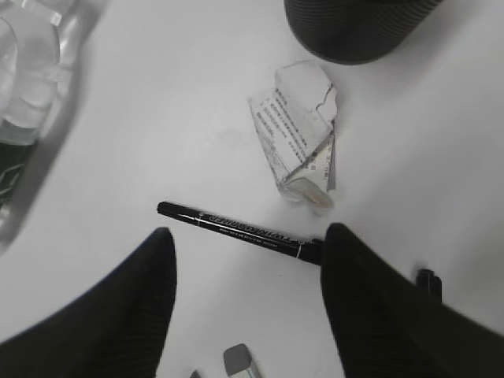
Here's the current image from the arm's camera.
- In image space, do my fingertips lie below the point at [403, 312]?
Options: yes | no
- no
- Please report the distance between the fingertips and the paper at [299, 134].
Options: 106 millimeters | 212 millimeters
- 106 millimeters
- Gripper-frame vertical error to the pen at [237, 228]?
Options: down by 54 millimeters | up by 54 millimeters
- down by 54 millimeters
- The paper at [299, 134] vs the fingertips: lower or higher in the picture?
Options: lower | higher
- higher
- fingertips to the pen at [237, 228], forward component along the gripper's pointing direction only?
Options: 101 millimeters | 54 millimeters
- 101 millimeters
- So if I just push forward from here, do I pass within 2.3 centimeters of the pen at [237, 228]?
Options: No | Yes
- No
